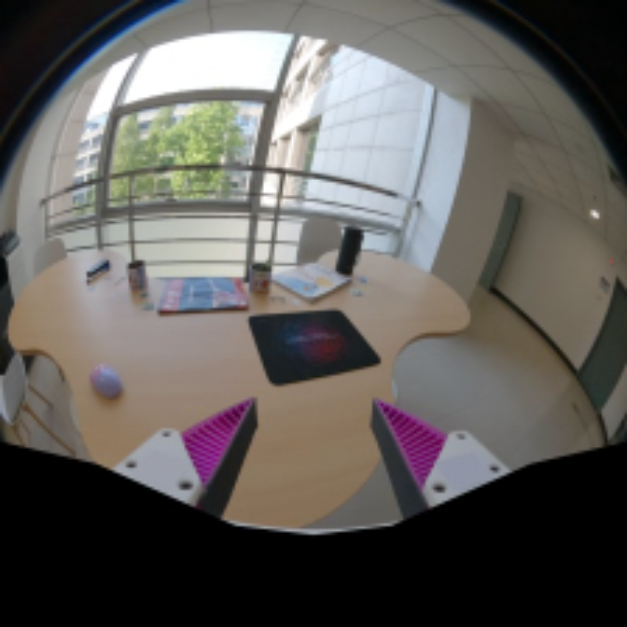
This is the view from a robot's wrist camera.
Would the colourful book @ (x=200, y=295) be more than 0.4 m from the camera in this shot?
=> yes
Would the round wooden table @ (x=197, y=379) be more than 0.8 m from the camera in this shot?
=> no
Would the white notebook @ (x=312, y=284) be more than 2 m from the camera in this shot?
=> no
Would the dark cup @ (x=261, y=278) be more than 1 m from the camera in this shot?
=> no
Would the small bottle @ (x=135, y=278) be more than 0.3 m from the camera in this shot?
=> yes
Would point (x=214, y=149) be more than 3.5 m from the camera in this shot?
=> no
